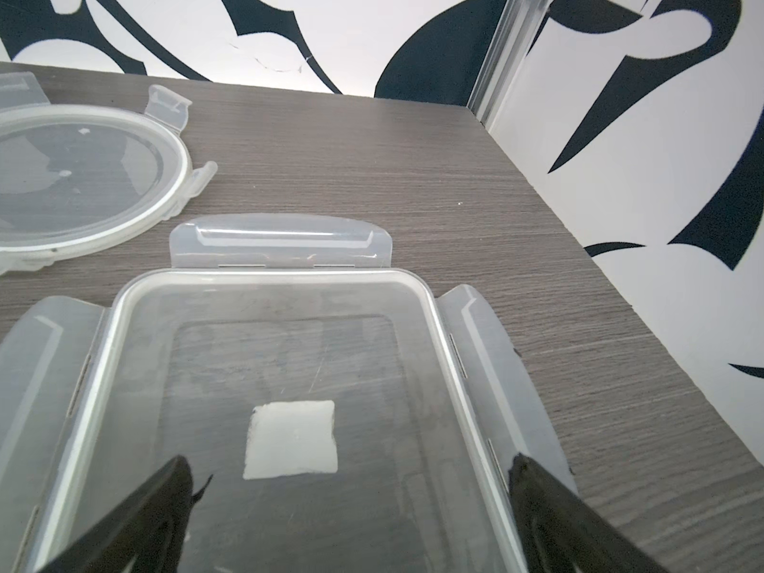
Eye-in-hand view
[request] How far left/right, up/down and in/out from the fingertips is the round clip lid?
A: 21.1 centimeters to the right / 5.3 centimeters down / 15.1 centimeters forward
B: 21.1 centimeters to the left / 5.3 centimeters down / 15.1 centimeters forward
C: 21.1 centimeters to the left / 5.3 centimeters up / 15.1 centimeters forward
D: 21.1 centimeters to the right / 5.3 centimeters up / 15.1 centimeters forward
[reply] C
